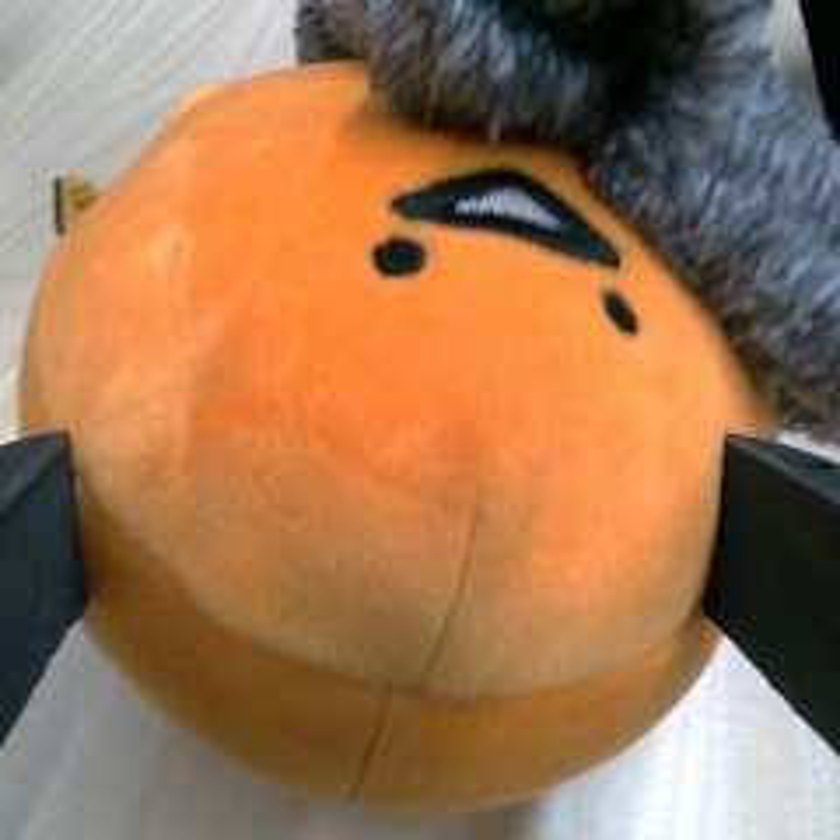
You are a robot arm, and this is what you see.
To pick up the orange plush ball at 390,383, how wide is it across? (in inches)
3.6
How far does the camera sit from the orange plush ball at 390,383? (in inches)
3.0
